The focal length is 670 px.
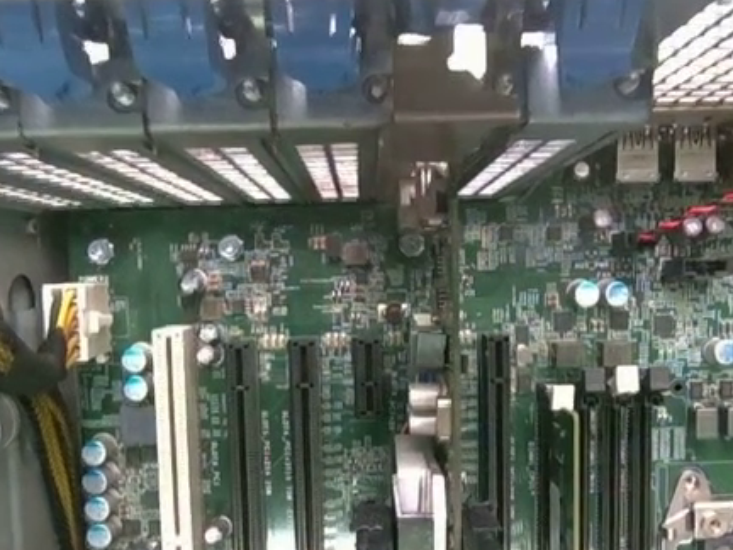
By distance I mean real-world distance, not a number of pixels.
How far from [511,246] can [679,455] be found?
90mm

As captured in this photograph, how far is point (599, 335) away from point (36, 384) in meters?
0.167

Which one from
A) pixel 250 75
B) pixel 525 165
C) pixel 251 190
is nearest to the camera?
pixel 250 75

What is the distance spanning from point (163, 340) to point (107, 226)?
4.4 centimetres

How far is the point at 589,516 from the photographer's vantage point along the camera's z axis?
0.706 feet

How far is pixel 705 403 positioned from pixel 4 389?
208 mm

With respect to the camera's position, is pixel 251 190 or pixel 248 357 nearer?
pixel 251 190

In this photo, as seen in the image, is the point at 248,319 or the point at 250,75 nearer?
the point at 250,75

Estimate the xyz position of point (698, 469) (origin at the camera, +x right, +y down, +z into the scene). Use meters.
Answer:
(0.112, 0.065, 0.217)

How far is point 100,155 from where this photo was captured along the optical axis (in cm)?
12.8

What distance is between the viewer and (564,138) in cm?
12.2

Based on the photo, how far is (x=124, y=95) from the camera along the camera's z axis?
108 mm

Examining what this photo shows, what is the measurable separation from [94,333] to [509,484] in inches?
5.49

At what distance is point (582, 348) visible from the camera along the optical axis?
8.44 inches

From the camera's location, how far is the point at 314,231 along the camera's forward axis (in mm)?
218

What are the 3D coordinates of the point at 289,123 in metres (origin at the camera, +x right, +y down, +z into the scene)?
(-0.012, -0.025, 0.111)

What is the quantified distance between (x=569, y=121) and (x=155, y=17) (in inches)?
2.57

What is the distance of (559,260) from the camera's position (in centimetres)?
21.8

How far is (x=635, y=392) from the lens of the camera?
0.654 feet

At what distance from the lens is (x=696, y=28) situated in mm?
126

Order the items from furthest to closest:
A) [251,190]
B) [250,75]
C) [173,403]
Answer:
[173,403] > [251,190] > [250,75]

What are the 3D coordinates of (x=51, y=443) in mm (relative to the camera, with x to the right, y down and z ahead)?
(-96, 51, 201)

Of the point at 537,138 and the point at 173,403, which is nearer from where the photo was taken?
the point at 537,138
